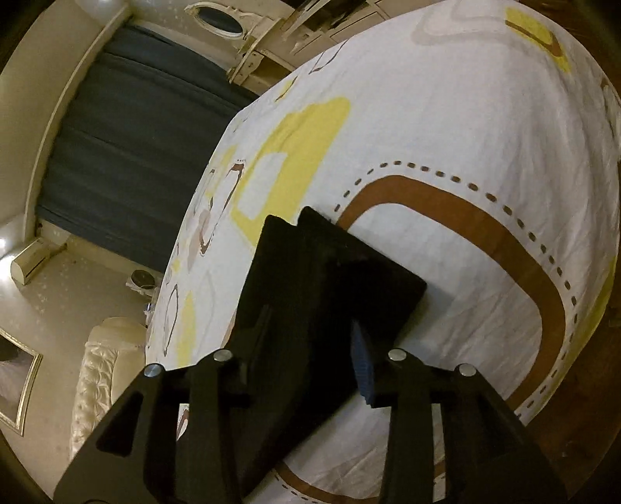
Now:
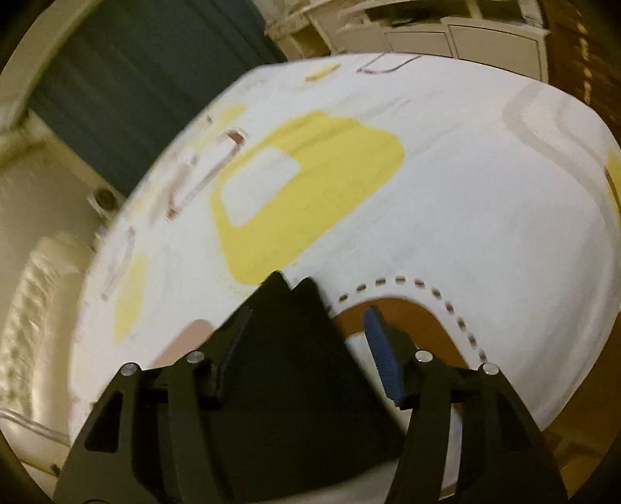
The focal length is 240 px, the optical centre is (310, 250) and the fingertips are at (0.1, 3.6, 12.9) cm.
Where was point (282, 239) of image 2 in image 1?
[286, 202]
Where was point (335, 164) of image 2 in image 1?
[308, 137]
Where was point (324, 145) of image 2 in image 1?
[299, 131]
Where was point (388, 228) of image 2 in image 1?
[353, 149]
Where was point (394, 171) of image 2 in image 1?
[347, 115]
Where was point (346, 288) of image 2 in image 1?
[336, 200]
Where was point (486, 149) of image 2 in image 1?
[405, 65]
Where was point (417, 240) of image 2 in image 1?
[374, 143]
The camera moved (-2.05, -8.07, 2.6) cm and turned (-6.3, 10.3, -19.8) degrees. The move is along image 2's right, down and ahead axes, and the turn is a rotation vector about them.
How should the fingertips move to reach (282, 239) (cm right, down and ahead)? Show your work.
Match in image 1: (286, 202)
Lens distortion: small
With the camera's turn undone = (286, 202) rotated by (6.3, -10.3, 19.8) degrees = (264, 159)
Disparity in y = 159 - 239 = -80 px
Pixels from centre = 159 - 250 = -91 px
Depth = (focal length * move down - pixels from centre * move ahead) / disparity = (240 * (-8.07) - (-91) * 2.6) / (-80) = (-1936.8 - (-236.6)) / (-80) = -1700.2 / (-80) = 21.3 cm
Right of the camera = (x - centre x) * depth / focal length = (282 - 310) * 21.3 / 240 = -2.5 cm
Down from the camera = (y - centre y) * depth / focal length = (239 - 250) * 21.3 / 240 = -1.0 cm
From the fingertips = (right, down, depth) - fingertips = (-2.5, -1.0, 21.3) - (0.1, 3.6, 12.9) = (-2.6, -4.6, 8.4) cm
If I closed now, would that point be between the fingertips? no
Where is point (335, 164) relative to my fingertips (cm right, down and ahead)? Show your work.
Match in image 1: (308, 137)
Lens distortion: too large to triangulate
Estimated depth ≈ 22.4 cm
Right of the camera ≈ 2.4 cm
Down from the camera ≈ -8.5 cm
From the fingertips = (right, down, depth) - fingertips = (2.4, -8.5, 22.4) - (0.1, 3.6, 12.9) = (2.3, -12.1, 9.5) cm
If I closed now, would that point be between the fingertips? no
